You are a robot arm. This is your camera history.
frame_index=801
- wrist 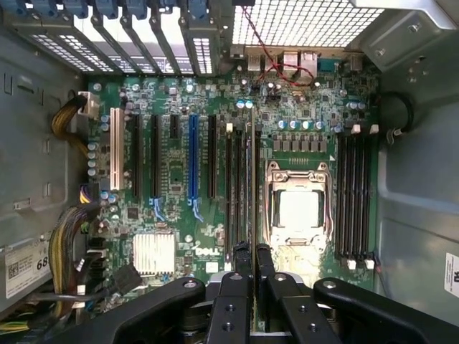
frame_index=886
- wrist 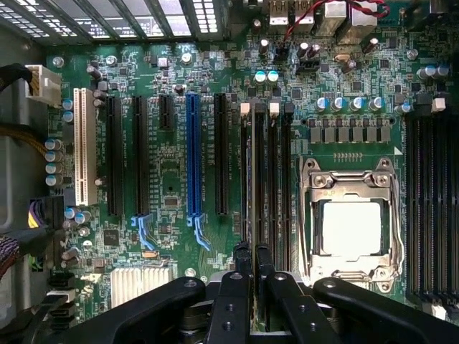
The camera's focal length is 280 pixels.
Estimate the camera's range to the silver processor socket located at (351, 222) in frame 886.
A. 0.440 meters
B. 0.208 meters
B.
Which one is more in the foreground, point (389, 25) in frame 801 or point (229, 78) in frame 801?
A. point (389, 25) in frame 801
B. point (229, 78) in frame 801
A.
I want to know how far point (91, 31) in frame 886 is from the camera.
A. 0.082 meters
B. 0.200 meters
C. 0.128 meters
B.
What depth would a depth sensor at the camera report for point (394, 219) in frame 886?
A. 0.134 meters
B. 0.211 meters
B.
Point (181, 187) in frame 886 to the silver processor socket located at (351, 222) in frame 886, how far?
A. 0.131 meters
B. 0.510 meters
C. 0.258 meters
A.
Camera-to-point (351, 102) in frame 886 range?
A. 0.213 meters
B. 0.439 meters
A.
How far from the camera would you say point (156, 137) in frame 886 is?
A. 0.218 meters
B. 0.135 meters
A.
